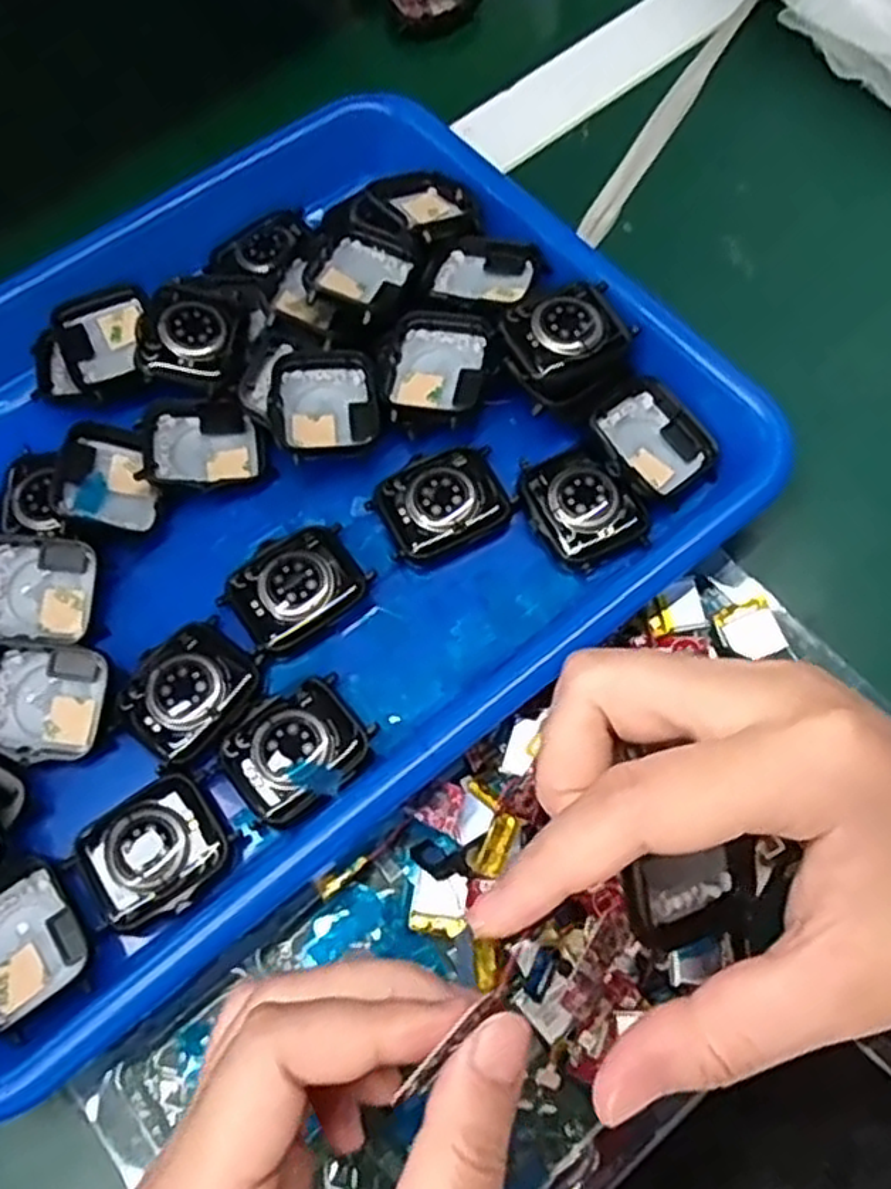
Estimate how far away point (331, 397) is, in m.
0.312
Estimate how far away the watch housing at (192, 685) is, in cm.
28.6
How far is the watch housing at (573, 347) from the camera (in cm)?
31.4
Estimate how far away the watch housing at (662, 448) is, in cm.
31.6
